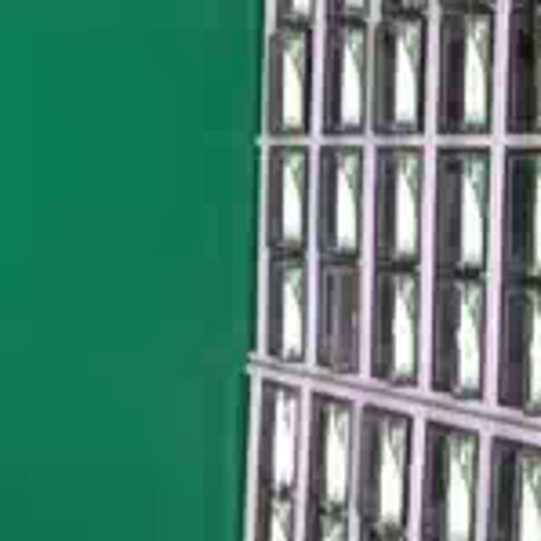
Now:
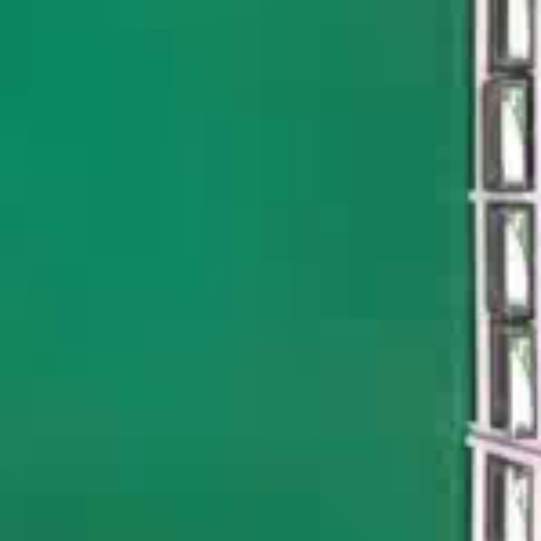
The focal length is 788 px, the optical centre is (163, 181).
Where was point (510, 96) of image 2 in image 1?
[292, 47]
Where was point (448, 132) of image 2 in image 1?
[238, 79]
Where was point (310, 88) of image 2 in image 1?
[105, 20]
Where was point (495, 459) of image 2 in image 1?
[269, 383]
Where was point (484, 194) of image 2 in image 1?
[269, 139]
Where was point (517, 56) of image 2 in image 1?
[300, 11]
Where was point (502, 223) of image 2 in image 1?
[282, 164]
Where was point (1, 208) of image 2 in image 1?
out of view
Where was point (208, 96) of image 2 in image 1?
[2, 13]
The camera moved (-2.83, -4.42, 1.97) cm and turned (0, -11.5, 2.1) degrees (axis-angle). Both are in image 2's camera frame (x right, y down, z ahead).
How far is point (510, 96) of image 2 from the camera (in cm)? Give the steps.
Same point in image 1: (292, 47)
Lens distortion: small
Corrected for the turn = (292, 47) rotated by (0, 11.5, -2.1) degrees = (457, 32)
Shift in y = 32 - 96 = -64 px
Pixels from centre = 32 - 181 = -149 px
Depth = (focal length * move down - pixels from centre * move ahead) / shift = (788 * (-4.42) - (-149) * 1.97) / (-64) = (-3482.96 - (-293.53)) / (-64) = -3189.43 / (-64) = 49.8 cm
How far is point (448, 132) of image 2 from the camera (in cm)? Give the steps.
Same point in image 1: (238, 79)
Lens distortion: small
Corrected for the turn = (238, 79) rotated by (0, 11.5, -2.1) degrees = (399, 69)
Shift in y = 69 - 132 = -63 px
Pixels from centre = 69 - 181 = -112 px
Depth = (focal length * move down - pixels from centre * move ahead) / shift = (788 * (-4.42) - (-112) * 1.97) / (-63) = (-3482.96 - (-220.64)) / (-63) = -3262.32 / (-63) = 51.8 cm
